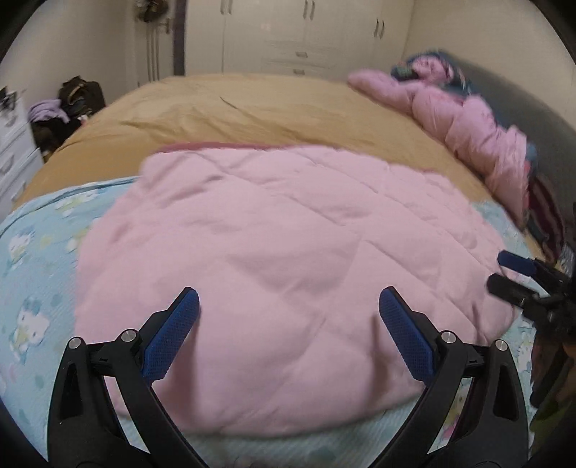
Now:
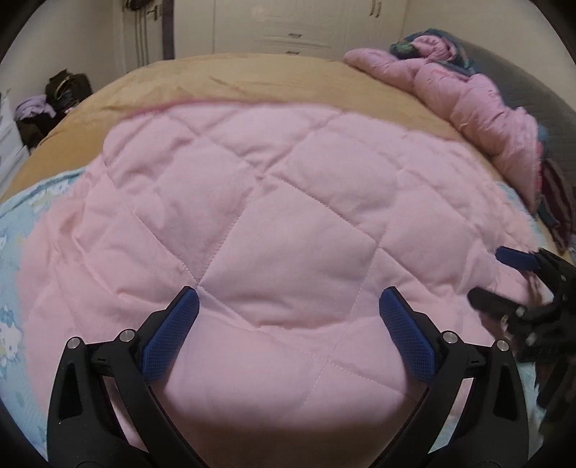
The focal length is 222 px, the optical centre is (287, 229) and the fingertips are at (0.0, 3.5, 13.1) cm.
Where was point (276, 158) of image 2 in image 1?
[281, 183]
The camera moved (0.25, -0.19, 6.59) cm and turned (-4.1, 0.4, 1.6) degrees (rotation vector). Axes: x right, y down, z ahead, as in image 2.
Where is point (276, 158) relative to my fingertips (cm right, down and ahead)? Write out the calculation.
Match in image 1: (281, 183)
Lens distortion: too large to triangulate
Estimated depth: about 13.2 cm
Right of the camera: about -0.7 cm
Down from the camera: about -4.4 cm
From the fingertips = (right, down, depth) - fingertips = (-0.7, -4.4, 13.2) - (0.0, 3.5, 13.1) = (-0.7, -7.9, 0.1) cm
Between the fingers? no
